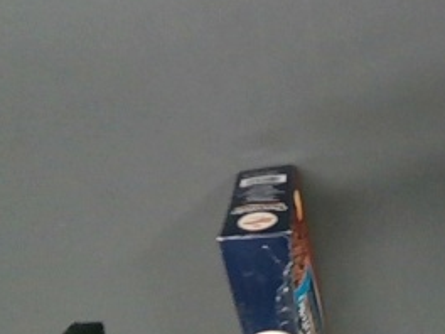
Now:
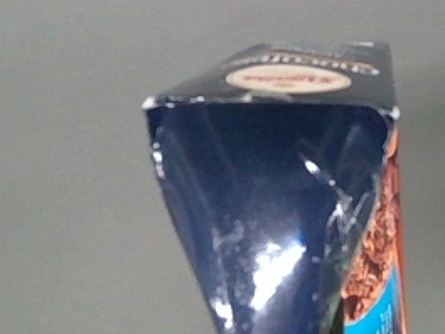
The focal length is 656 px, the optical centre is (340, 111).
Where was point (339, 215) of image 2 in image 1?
moved
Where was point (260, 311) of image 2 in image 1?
moved
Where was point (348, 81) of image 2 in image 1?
moved
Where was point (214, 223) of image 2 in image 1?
moved
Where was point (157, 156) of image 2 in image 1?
moved
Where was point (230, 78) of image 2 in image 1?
moved
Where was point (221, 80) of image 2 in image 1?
moved
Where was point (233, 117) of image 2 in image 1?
moved
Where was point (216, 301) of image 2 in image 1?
moved
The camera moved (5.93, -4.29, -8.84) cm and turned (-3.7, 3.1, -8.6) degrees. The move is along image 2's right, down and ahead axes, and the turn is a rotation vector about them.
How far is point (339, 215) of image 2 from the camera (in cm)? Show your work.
Match in image 1: it moved, so can't triangulate
Depth ≈ 11.1 cm
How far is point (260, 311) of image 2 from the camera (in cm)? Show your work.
Match in image 1: it moved, so can't triangulate
Depth ≈ 10.8 cm
